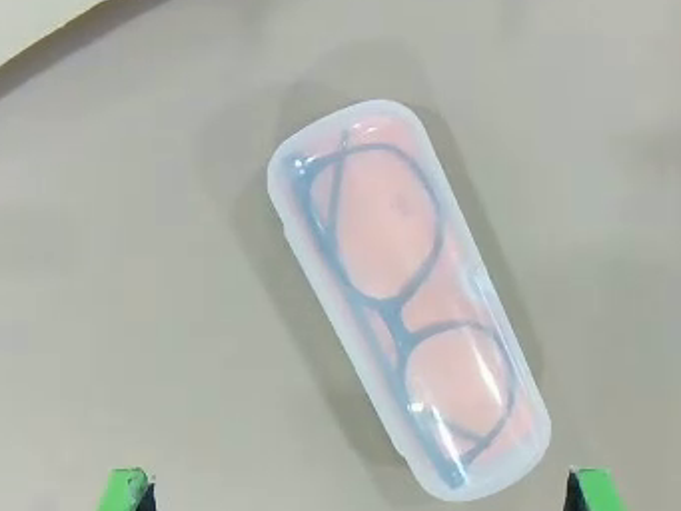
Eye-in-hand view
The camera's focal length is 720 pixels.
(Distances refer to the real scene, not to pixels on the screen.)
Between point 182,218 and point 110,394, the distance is 3.1 in.
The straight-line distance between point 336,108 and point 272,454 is 5.6 in.
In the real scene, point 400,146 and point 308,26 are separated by 2.3 in, point to point.
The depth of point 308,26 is 10.4 in.
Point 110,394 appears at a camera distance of 11.2 in.
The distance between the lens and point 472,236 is 11.1 in.
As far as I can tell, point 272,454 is 11.6 in from the camera.
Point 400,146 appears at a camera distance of 10.5 in.
